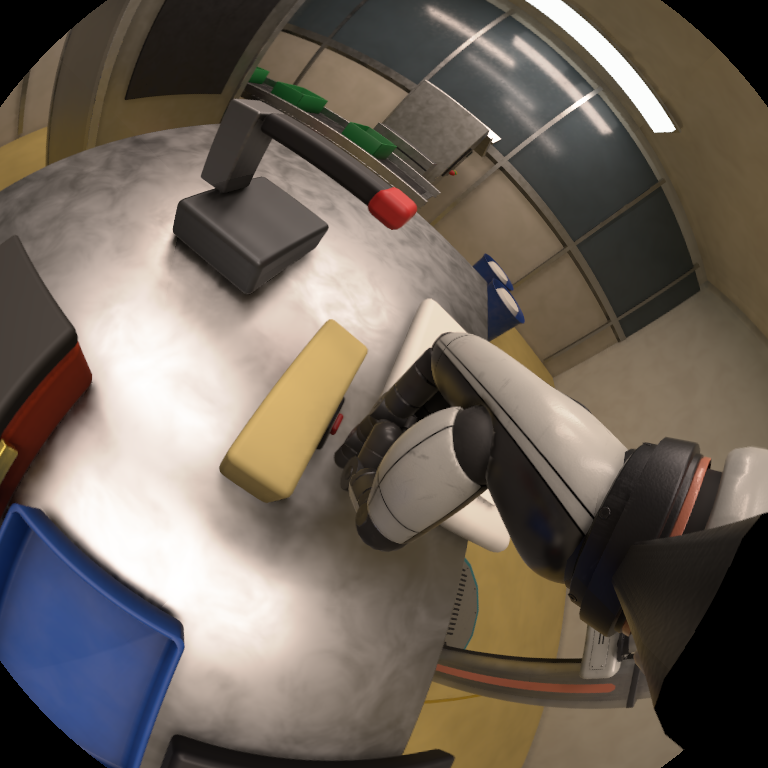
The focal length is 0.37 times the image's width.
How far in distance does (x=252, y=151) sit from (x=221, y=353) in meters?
0.232

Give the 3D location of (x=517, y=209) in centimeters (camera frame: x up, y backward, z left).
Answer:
(204.8, -266.0, -156.7)

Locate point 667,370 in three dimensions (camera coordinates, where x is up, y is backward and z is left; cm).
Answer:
(16.6, -226.8, -348.4)

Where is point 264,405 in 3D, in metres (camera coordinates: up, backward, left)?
(-0.014, -0.180, 0.080)

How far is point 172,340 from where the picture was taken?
0.204 metres

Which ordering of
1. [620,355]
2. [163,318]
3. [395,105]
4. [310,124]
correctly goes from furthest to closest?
1. [620,355]
2. [395,105]
3. [310,124]
4. [163,318]

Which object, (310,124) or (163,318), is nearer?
(163,318)

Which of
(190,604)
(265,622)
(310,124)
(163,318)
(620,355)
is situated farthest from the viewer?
(620,355)

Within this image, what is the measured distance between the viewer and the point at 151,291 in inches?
7.98

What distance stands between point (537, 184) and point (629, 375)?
265.8cm

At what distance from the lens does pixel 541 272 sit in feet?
10.102

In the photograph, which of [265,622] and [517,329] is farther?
[517,329]

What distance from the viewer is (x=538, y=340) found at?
12.285 ft

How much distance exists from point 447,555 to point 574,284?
393.0 centimetres

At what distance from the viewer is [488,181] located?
2.547 meters

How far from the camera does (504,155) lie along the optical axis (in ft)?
7.384

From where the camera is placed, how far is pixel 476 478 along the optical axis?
0.098 metres

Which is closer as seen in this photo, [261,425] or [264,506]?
[261,425]

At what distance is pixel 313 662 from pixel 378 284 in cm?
49.0

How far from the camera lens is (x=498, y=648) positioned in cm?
115.7

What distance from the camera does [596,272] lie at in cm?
274.9

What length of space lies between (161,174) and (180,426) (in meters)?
0.390

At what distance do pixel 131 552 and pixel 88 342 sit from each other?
17.2cm
